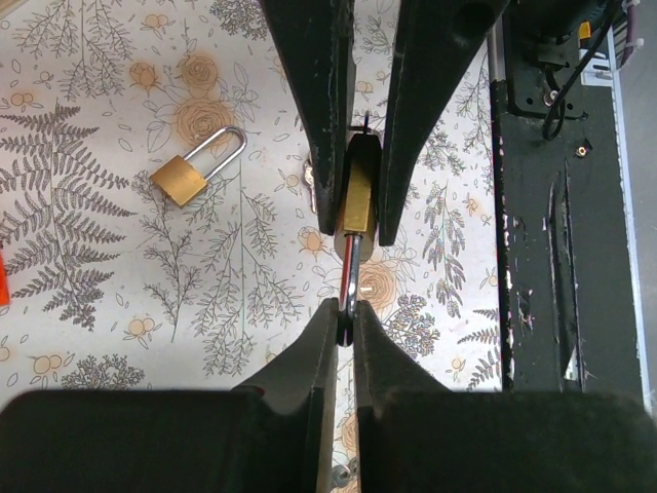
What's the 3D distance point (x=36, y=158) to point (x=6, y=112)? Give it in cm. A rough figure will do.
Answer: Just about 4 centimeters.
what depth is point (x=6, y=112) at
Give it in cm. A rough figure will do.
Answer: It's roughly 31 centimeters from the lens.
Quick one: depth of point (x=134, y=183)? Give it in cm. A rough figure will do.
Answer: Somewhere near 32 centimeters.
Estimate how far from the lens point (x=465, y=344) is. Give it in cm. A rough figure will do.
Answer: It's about 34 centimeters away.
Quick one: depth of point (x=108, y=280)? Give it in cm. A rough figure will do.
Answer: 30 centimeters.
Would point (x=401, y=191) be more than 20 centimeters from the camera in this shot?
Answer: No.
